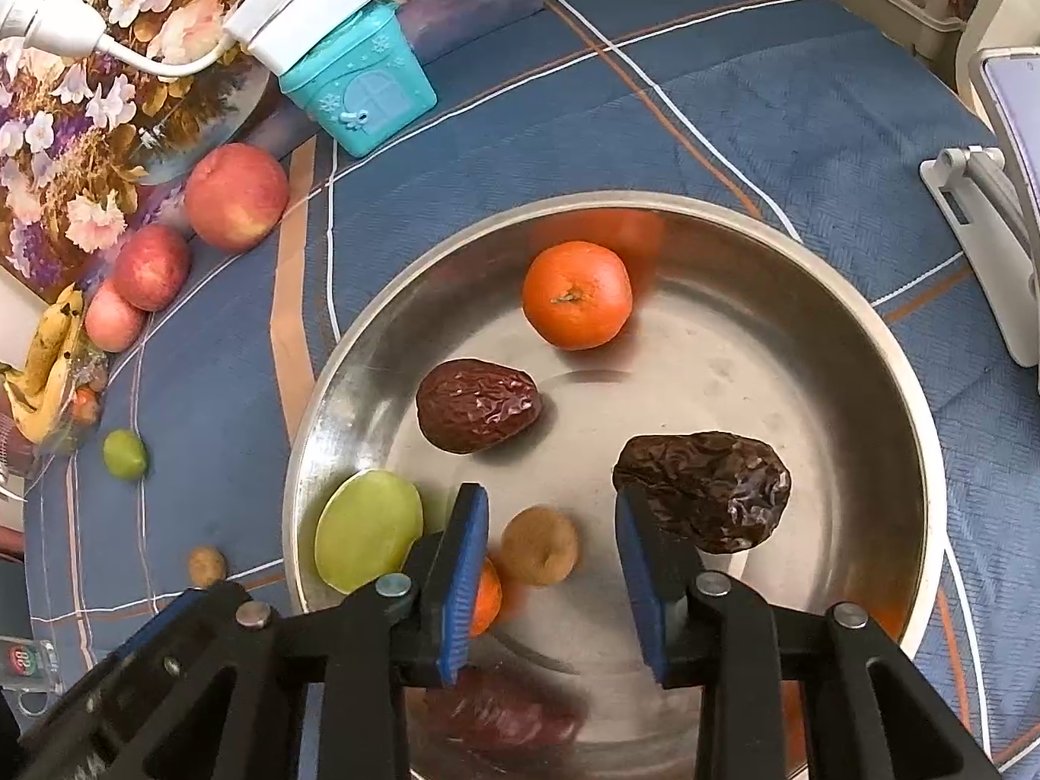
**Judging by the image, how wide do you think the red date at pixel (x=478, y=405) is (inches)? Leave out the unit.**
1.8

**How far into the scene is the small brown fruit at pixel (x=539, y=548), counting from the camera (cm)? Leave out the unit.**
14.7

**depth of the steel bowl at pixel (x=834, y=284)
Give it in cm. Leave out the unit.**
12.9

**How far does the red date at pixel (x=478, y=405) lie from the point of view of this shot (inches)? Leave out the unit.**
6.3

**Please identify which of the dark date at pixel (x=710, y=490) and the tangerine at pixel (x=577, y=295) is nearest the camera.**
dark date

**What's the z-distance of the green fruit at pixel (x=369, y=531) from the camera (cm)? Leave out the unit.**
15.0

